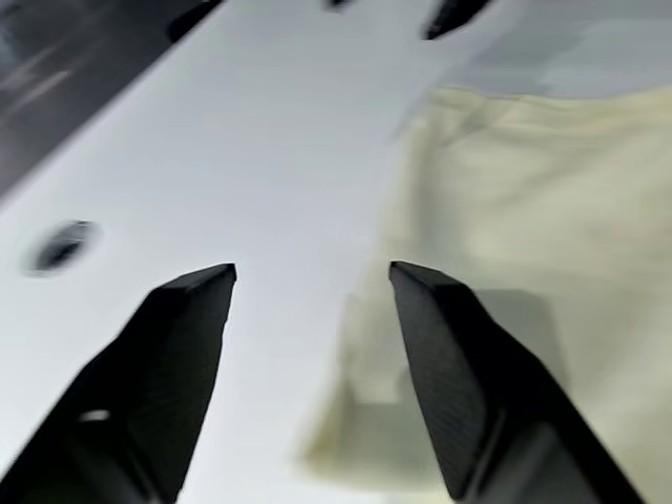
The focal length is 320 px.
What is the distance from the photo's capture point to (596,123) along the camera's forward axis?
0.224 m

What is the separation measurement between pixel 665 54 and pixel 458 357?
363mm

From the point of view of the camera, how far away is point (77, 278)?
0.270m

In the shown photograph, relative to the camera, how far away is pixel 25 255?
1.016 ft

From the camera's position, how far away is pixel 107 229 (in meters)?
0.302

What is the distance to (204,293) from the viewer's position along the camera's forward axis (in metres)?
0.079

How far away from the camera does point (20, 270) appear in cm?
29.6

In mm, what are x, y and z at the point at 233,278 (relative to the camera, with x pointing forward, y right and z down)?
(108, -35, 4)

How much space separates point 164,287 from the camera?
7.5 centimetres

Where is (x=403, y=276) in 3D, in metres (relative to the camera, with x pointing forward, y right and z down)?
(0.094, 0.020, 0.003)

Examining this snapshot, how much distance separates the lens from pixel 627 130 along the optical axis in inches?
8.41

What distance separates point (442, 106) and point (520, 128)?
0.070m

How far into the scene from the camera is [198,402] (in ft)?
0.243

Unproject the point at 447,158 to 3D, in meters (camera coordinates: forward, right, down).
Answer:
(0.243, 0.086, -0.083)

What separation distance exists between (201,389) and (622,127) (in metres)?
0.295

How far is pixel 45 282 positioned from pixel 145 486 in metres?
0.311
